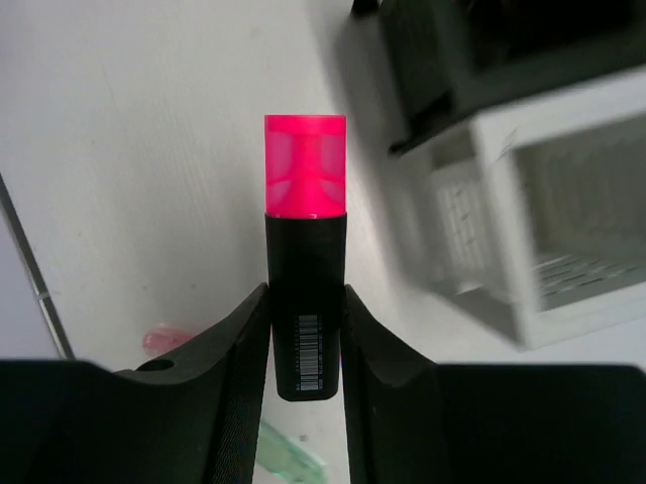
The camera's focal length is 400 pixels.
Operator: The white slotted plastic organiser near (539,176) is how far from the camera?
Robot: about 26.6 centimetres
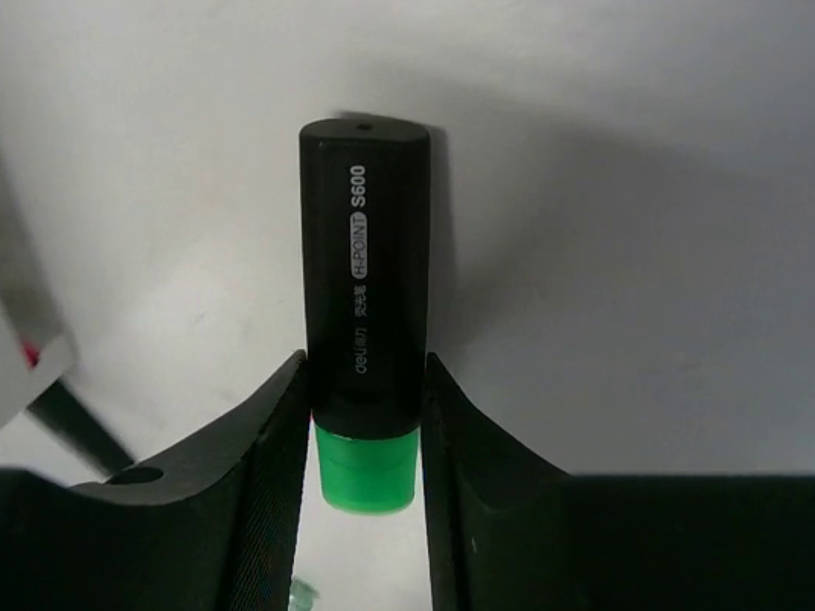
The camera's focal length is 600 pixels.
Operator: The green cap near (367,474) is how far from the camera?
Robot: about 14.4 centimetres
